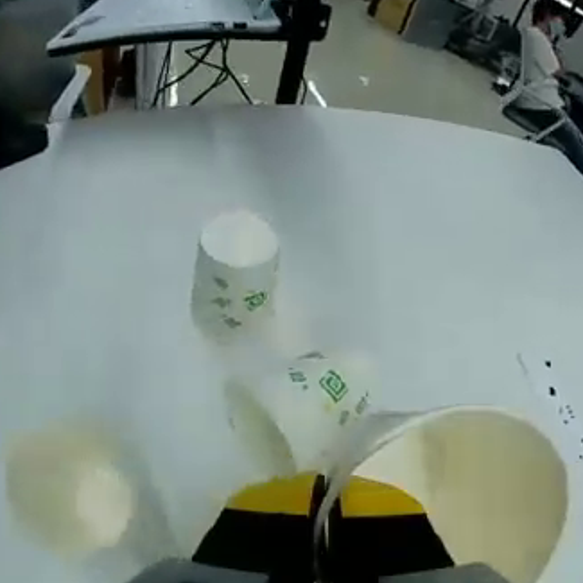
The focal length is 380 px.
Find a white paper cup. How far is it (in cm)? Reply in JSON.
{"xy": [235, 269], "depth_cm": 23.4}
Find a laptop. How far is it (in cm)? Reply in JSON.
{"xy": [232, 0], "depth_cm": 39.0}
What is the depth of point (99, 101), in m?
1.415
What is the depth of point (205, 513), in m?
0.209
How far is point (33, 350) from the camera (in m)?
0.233
